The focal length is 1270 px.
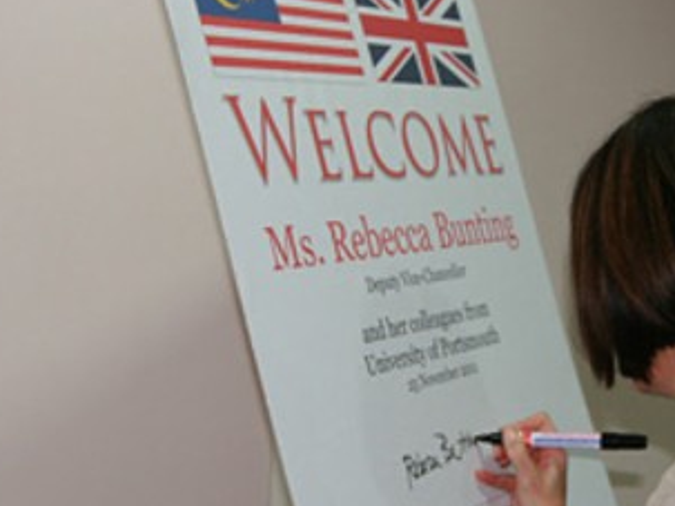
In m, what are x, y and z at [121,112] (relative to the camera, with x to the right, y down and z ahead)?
(-0.26, -0.17, 1.59)

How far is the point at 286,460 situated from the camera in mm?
1279

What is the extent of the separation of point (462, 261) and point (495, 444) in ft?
0.75

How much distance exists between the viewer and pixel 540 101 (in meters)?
2.26

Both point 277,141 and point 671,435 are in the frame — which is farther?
point 671,435

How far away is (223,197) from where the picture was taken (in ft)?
4.25

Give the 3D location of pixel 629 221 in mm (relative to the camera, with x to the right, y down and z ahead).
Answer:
(304, -33, 1306)

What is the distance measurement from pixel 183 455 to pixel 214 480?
6 centimetres

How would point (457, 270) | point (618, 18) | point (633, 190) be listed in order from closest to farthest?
point (633, 190) < point (457, 270) < point (618, 18)

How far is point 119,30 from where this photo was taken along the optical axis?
1583 millimetres

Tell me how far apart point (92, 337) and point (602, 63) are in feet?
3.94

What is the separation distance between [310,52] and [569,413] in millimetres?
617

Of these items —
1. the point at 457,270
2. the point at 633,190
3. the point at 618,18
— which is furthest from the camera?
the point at 618,18

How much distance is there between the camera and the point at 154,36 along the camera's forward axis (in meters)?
1.61

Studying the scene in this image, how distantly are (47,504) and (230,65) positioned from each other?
581 millimetres

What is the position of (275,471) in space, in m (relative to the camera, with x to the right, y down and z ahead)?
(-0.09, 0.32, 1.87)

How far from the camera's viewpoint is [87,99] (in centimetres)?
156

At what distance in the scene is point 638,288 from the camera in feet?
4.24

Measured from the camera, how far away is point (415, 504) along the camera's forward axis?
139 cm

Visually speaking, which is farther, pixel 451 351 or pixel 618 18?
pixel 618 18

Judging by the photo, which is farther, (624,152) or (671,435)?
(671,435)

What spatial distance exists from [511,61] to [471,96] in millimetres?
587

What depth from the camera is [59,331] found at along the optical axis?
154 cm
